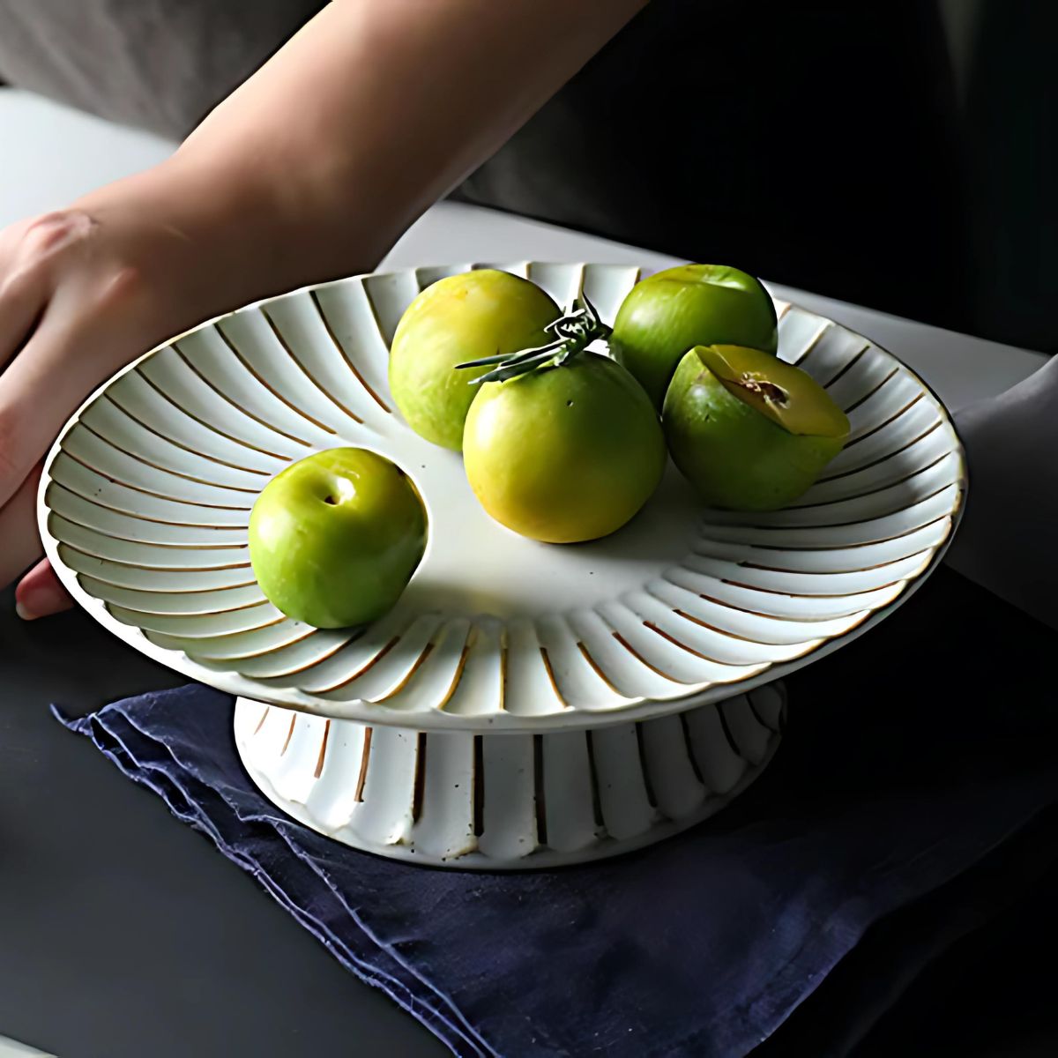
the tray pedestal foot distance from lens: 0.591 m
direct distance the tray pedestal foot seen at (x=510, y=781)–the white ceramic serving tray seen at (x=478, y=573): 0.061 m
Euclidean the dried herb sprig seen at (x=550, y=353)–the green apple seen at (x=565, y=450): 0.028 m
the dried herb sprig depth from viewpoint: 0.573 m
